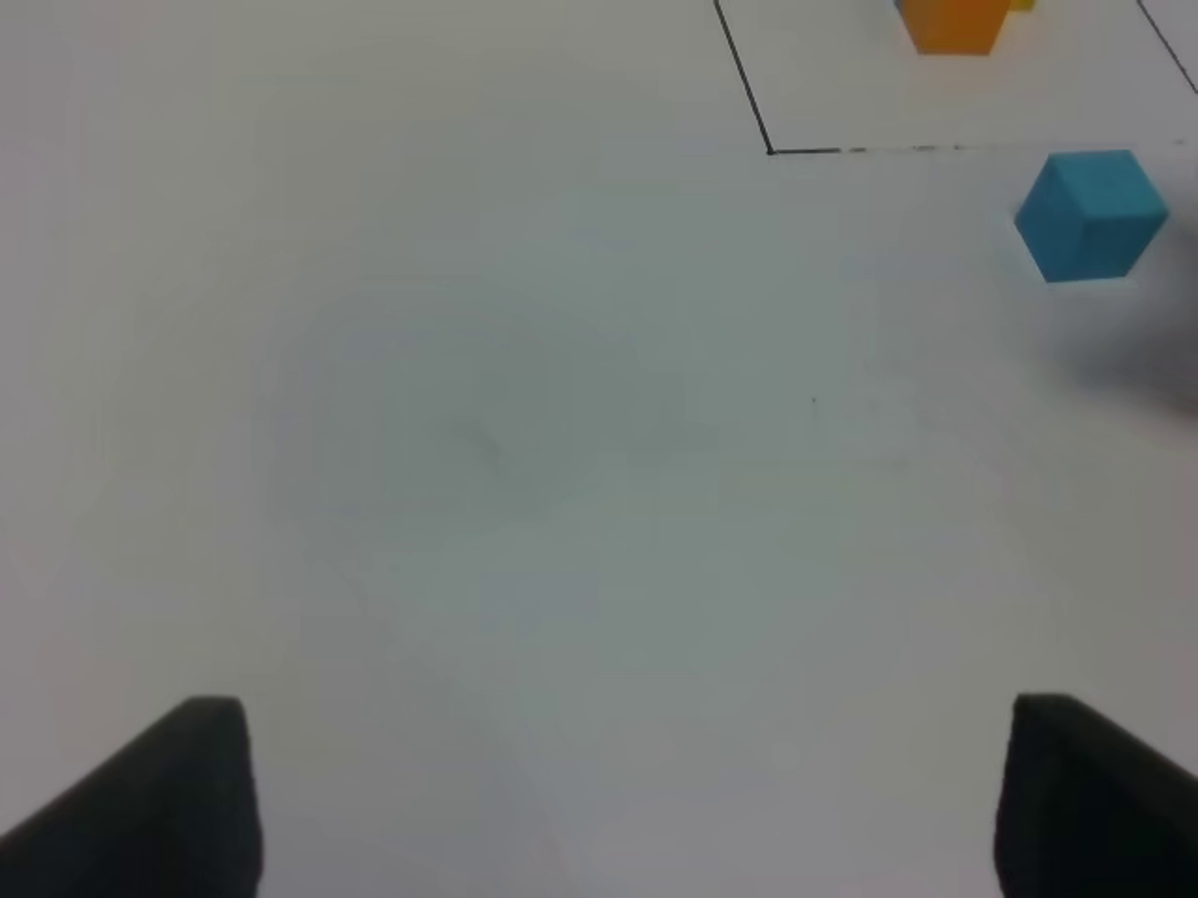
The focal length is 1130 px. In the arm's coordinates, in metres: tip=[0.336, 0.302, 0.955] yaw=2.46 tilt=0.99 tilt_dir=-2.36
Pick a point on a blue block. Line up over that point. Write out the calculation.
Blue block: at (1094, 217)
Going straight down, the gripper lands: below the picture
Gap right in the picture ~ 0.226 m
Gap up in the picture ~ 0.290 m
Picture right, in the arm's axes = (cos(yaw), sin(yaw)) = (cos(2.46), sin(2.46)) = (-0.777, 0.630)
Picture up, in the arm's axes = (-sin(yaw), cos(yaw)) = (-0.630, -0.777)
Move = gap right * picture right + gap up * picture up = 0.226 * (-0.777, 0.630) + 0.290 * (-0.630, -0.777) = (-0.358, -0.083) m
Target = tip + move = (0.336, 0.302) + (-0.358, -0.083) = (-0.022, 0.219) m
Length of the move = sqrt((-0.358)**2 + (-0.083)**2) = 0.367 m
Lined up already (within 0.02 m)? 0.367 >= 0.02, so no
